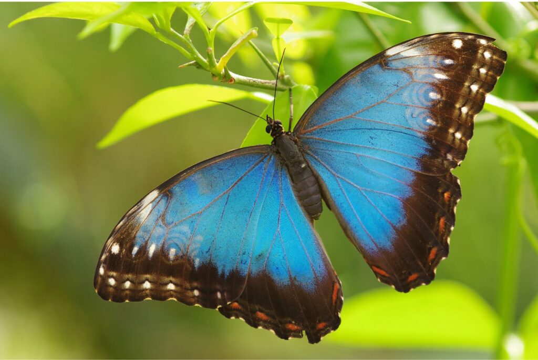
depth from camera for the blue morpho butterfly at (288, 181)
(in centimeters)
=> 20.3 centimeters
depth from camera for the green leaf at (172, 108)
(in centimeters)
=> 18.7 centimeters
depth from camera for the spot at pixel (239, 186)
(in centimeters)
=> 19.8 centimeters
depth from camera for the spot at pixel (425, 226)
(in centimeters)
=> 19.3 centimeters
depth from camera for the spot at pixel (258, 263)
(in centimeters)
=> 19.8 centimeters
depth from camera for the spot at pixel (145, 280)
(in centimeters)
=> 19.0 centimeters
